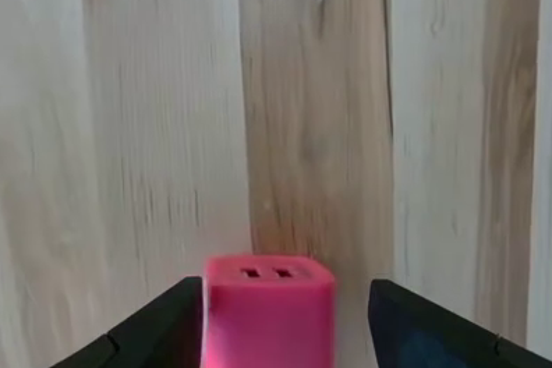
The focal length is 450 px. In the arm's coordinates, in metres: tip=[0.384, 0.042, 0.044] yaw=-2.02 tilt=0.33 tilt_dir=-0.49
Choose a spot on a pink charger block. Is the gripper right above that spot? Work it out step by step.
Pink charger block: at (268, 343)
Where the gripper would land: (287, 306)
Gap right in the image: about -0.005 m
Gap up in the image: about -0.008 m
Image right, in the arm's axes = (cos(yaw), sin(yaw)) = (cos(-2.02), sin(-2.02)) = (-0.434, -0.901)
Image up, in the arm's axes = (-sin(yaw), cos(yaw)) = (0.901, -0.434)
Move = gap right * image right + gap up * image up = -0.005 * (-0.434, -0.901) + (-0.008) * (0.901, -0.434) = (-0.005, 0.008) m
Target = tip + move = (0.384, 0.042) + (-0.005, 0.008) = (0.379, 0.050) m
Length of the move = sqrt((-0.005)^2 + 0.008^2) = 0.009 m
Lined up (within 0.02 m)? 0.009 < 0.02, so yes
